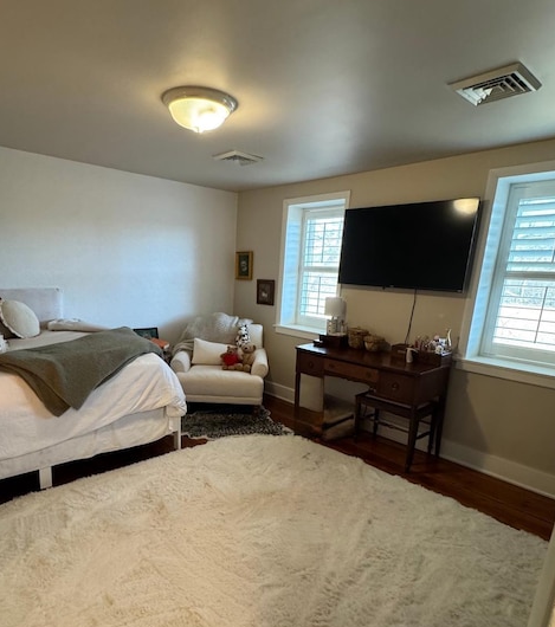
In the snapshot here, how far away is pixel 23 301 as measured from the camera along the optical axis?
2.85 metres

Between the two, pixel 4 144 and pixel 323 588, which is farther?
pixel 4 144

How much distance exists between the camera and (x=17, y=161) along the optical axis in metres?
2.78

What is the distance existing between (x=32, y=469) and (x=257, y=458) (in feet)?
4.64

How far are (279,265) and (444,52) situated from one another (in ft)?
8.81

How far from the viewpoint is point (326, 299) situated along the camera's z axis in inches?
140

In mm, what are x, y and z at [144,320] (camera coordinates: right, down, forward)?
(-1411, 64, 3794)

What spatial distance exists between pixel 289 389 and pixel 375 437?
3.42 feet

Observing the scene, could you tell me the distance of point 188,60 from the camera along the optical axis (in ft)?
4.81

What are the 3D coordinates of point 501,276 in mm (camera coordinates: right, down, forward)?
(1582, -277, 2822)

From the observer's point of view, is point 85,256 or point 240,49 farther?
point 85,256

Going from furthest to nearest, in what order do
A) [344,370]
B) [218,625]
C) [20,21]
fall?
[344,370], [218,625], [20,21]

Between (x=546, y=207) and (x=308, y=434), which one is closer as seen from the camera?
(x=546, y=207)

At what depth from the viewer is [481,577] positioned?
1886 millimetres

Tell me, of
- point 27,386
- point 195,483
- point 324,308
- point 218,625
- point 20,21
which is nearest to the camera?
point 20,21

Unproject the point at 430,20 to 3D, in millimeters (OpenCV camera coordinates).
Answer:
(504, -985, 1252)

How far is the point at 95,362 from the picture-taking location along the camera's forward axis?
2221 millimetres

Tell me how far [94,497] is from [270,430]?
147 cm

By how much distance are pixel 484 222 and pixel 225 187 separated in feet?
8.32

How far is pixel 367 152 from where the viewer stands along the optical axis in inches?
107

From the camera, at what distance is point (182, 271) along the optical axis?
13.2 feet

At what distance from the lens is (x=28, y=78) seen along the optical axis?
1607 mm

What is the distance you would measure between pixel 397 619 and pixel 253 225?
3.53 metres
